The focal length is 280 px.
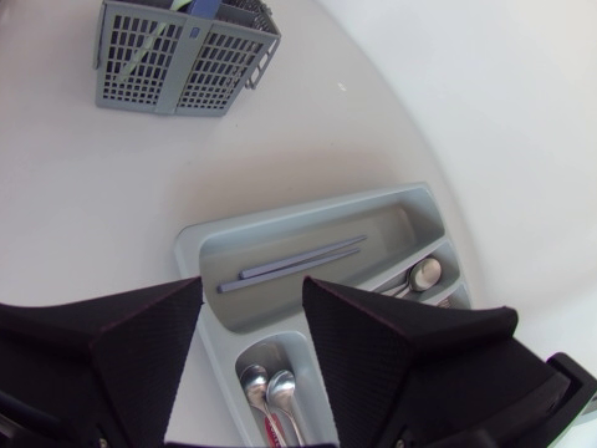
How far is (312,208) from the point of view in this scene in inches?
9.67

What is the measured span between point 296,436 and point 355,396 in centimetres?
18.0

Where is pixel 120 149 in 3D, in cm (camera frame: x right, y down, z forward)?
(-15.5, -6.5, 20.6)

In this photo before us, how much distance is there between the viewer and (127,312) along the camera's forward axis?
59mm

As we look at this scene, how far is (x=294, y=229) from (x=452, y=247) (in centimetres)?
24.9

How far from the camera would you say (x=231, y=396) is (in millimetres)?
158

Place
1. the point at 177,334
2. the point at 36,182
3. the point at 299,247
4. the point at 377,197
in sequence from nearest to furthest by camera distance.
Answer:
the point at 177,334, the point at 36,182, the point at 299,247, the point at 377,197

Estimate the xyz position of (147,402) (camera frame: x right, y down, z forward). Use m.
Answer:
(-0.042, 0.054, 0.063)

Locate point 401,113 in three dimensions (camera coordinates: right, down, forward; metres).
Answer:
(0.260, -0.264, 0.629)

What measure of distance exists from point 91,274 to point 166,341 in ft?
0.435

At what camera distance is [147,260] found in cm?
19.0

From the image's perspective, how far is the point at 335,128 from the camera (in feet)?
1.353

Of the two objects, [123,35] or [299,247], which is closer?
[123,35]

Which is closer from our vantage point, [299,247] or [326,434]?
[326,434]

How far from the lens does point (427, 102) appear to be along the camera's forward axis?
25.02 inches

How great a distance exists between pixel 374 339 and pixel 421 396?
22mm

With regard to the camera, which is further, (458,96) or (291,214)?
(458,96)

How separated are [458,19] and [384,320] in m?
0.785

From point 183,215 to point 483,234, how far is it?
67.6cm

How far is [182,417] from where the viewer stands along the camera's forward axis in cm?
15.9

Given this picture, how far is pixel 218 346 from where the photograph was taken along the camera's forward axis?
0.544ft

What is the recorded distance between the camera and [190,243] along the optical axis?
18.3 centimetres

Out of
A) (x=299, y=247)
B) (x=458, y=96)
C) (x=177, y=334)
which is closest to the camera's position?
(x=177, y=334)
